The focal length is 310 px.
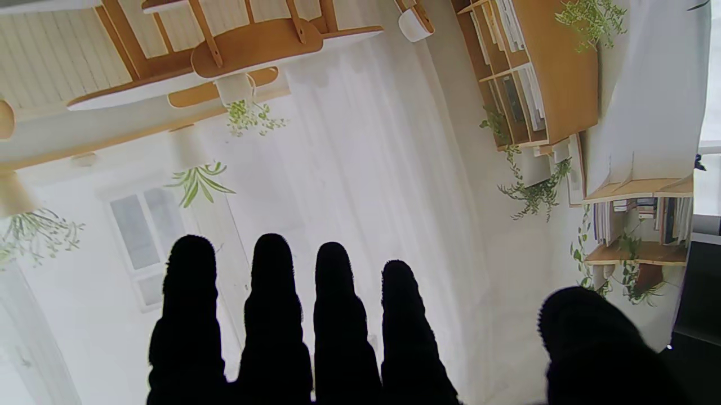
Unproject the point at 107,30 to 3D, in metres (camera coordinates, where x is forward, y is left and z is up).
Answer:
(0.376, 0.304, 0.217)

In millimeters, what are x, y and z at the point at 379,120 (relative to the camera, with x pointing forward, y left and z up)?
(449, -39, 123)

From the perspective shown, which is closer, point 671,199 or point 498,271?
point 498,271

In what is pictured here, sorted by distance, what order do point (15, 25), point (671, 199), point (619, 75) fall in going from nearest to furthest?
point (15, 25) → point (619, 75) → point (671, 199)

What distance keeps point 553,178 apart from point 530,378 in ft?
1.268

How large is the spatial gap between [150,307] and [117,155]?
0.200 meters

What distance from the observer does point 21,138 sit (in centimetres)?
35.4

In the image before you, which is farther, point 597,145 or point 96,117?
point 597,145

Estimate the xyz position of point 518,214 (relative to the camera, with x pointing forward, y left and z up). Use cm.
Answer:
(51.8, -28.0, -1.6)

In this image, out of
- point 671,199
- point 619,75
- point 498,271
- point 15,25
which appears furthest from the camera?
point 671,199

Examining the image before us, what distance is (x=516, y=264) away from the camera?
1.728ft

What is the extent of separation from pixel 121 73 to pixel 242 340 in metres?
0.379

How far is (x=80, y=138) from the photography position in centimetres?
37.5

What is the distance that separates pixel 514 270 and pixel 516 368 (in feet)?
0.648

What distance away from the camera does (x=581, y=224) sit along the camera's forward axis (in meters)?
0.606

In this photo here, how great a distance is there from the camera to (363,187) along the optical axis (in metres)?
0.444

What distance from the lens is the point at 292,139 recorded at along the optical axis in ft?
1.386

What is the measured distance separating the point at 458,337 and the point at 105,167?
556 mm

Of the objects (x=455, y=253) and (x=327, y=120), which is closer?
(x=327, y=120)

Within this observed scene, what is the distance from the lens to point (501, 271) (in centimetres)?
51.3

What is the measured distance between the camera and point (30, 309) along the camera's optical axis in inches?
14.48

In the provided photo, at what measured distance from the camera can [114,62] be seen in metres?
0.382

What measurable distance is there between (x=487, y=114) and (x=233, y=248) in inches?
17.02
